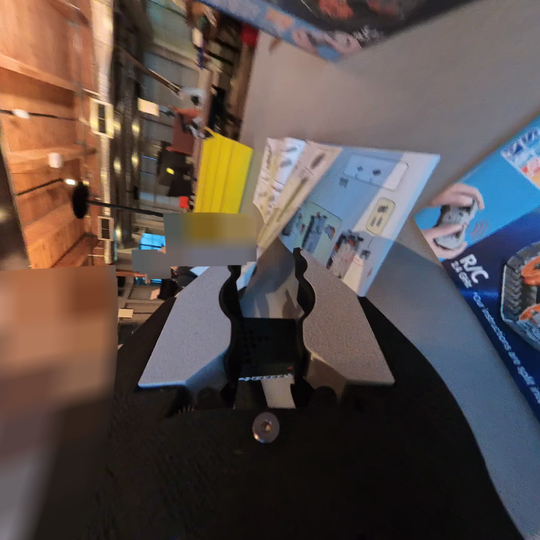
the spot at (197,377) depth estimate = 2.5in
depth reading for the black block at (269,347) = 9.3in
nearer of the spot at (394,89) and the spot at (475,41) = The spot at (475,41)
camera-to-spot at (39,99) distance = 163.1in
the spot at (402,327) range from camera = 5.8in
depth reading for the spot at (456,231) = 4.7in
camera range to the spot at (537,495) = 3.5in
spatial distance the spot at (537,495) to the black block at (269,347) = 7.2in
